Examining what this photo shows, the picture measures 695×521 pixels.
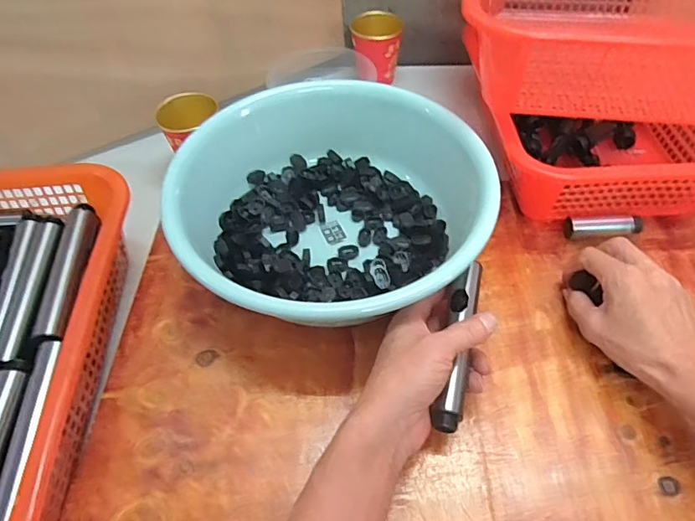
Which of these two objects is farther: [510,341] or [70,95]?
[70,95]

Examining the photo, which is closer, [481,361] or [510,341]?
[481,361]

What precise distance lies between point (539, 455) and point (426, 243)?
218 mm

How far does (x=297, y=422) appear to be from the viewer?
41.5 cm

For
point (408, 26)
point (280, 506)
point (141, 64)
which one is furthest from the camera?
point (408, 26)

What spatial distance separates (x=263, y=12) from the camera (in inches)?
25.47

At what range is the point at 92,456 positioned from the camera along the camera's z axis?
1.327 feet

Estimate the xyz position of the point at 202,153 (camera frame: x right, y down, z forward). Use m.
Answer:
(-0.151, -0.111, 0.511)

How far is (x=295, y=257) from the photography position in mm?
497

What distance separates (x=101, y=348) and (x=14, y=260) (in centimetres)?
12.2

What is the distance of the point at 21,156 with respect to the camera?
1.968ft

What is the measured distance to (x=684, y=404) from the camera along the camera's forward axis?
363mm

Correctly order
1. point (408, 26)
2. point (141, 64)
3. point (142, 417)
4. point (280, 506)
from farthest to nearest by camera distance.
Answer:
point (408, 26), point (141, 64), point (142, 417), point (280, 506)

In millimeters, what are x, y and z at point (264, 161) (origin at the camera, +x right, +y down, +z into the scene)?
(-97, -116, 573)

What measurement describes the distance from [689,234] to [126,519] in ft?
1.961

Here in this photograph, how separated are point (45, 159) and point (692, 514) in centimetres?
74.7

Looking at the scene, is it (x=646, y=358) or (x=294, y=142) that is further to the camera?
(x=294, y=142)

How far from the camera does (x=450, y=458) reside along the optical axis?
15.54 inches

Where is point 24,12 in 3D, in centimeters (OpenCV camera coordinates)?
(-33.6, -25.8, 51.1)

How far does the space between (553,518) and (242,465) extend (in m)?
0.240

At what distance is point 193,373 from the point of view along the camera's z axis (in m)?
0.443

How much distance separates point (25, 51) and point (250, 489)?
51.7 centimetres

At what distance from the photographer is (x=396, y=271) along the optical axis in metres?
0.471
